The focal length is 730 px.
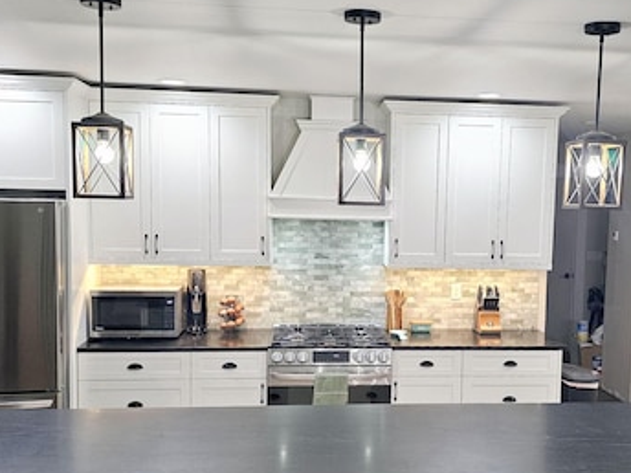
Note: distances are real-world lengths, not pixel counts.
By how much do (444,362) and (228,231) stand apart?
5.34 ft

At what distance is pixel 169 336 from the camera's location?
4.69 m

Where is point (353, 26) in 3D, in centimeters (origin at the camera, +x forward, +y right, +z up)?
(287, 15, 81)

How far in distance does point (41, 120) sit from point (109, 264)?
0.99 m

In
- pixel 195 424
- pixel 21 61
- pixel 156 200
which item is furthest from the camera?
pixel 156 200

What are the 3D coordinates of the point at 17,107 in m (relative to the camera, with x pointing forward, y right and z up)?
(4.44, -1.68, 0.73)

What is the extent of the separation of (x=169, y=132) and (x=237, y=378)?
1600 millimetres

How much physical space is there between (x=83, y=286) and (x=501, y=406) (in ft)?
9.15

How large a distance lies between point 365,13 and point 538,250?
108 inches

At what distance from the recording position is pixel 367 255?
512 cm

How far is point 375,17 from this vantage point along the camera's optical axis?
2634 millimetres

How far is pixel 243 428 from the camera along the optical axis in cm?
280

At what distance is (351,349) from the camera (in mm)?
4593

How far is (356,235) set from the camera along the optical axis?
16.7 feet

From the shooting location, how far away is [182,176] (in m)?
4.78

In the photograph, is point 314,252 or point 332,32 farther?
point 314,252

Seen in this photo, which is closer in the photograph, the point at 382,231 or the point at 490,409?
the point at 490,409

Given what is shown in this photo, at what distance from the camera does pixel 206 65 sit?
3.85 m

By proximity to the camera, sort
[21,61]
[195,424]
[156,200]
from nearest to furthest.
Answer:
[195,424] → [21,61] → [156,200]

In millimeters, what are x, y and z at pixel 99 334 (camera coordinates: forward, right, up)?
(4716, -1327, -617)

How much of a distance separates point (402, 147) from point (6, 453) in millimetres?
3039

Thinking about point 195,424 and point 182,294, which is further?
point 182,294

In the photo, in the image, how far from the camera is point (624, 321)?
6.28 meters
